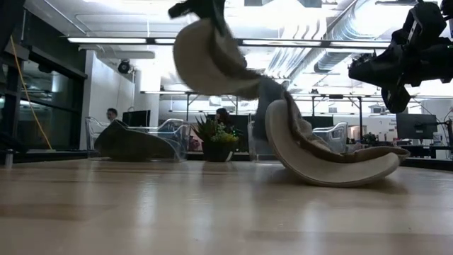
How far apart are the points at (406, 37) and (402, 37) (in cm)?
1.1
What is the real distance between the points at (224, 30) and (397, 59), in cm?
31.0
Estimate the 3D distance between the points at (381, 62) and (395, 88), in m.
0.05
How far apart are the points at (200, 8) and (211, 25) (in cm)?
3.7
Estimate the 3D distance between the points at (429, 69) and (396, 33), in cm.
9.8
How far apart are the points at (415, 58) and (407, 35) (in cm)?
7.5
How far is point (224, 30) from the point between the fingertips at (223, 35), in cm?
0.9
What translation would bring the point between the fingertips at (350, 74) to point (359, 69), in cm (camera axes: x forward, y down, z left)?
-1.2, -0.6, -0.9
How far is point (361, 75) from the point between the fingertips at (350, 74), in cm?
1.8
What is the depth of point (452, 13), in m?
0.37
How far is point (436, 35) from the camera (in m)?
0.32
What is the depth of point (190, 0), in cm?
45.1
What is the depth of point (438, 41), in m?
0.38
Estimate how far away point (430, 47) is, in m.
0.33
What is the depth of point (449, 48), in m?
0.35
